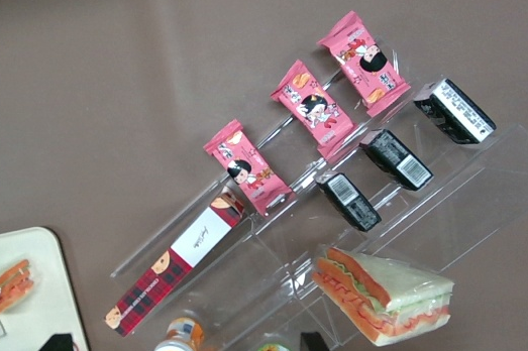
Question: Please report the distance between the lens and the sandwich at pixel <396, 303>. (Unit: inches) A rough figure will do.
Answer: 13 inches.

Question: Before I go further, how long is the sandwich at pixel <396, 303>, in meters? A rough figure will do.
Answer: 0.14 meters.

